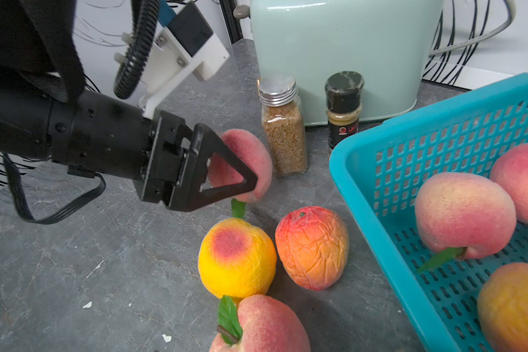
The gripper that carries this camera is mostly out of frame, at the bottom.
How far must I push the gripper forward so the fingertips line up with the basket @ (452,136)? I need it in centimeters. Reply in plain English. Around 15.8 cm forward.
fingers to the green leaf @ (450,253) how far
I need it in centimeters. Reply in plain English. Distance is 17.6 cm.
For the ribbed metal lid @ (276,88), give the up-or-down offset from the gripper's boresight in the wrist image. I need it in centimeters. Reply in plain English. 8.2 cm up.
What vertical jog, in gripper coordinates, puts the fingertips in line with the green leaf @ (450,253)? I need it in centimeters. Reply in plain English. For the arm to point straight at the green leaf @ (450,253), its up/down shift in gripper coordinates is 3.2 cm down.
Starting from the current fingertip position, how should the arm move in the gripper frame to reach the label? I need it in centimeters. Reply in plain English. Travel 7.1 cm right, 3.8 cm up and 22.7 cm forward.
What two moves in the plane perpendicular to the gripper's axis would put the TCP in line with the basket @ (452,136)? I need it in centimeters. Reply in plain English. To center the basket @ (452,136) on the tool axis, the gripper moves 16.0 cm right and 4.6 cm up.
